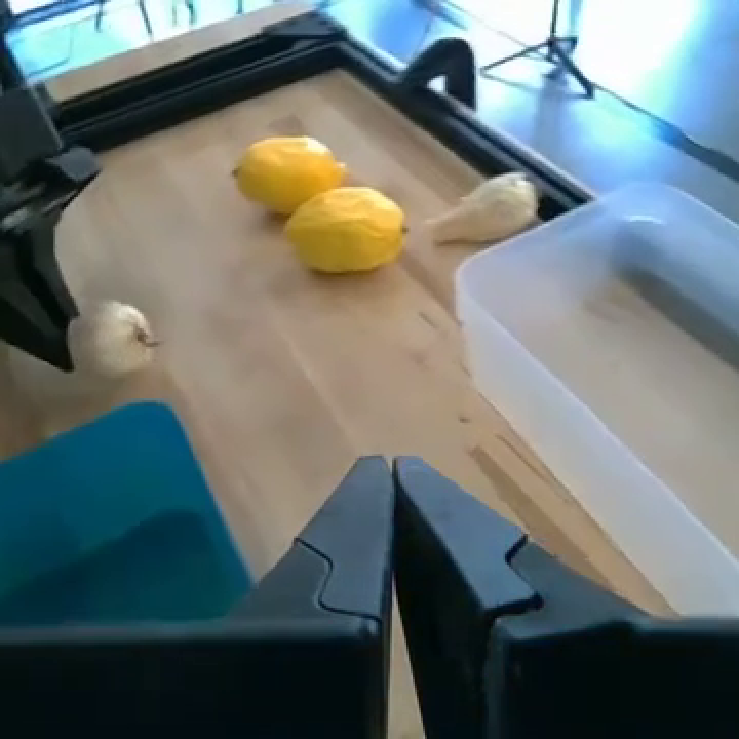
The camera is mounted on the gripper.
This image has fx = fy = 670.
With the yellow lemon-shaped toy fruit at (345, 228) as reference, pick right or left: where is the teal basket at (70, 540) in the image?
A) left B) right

A)

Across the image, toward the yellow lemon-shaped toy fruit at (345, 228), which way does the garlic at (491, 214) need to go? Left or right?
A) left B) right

A)

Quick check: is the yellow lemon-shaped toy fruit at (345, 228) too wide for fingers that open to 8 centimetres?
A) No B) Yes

A)

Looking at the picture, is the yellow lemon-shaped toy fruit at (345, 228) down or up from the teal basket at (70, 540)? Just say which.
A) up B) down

A)

